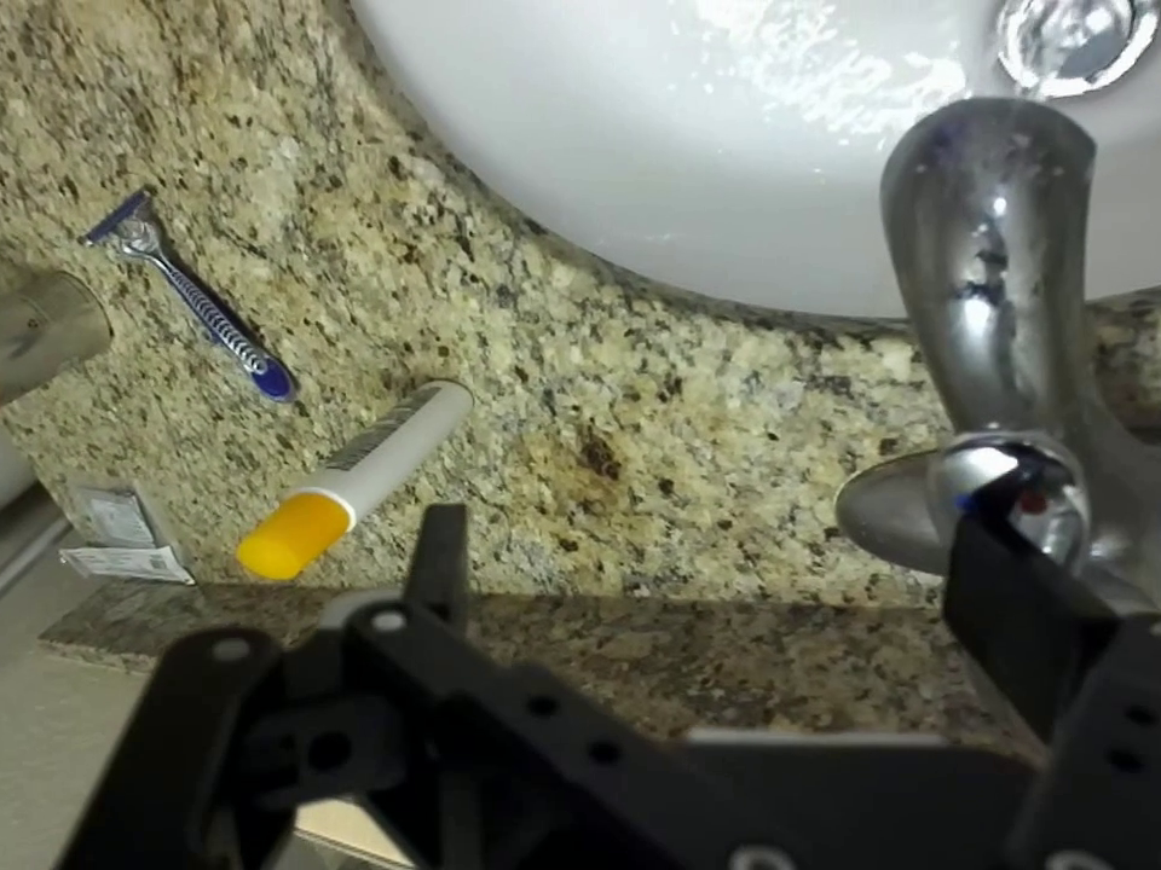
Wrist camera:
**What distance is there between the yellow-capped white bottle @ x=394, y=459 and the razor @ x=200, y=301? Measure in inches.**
Approx. 6.7 inches.

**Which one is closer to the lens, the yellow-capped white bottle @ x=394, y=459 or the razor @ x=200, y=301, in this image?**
The yellow-capped white bottle.

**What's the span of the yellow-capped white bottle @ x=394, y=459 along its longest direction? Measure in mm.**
Approx. 118 millimetres.

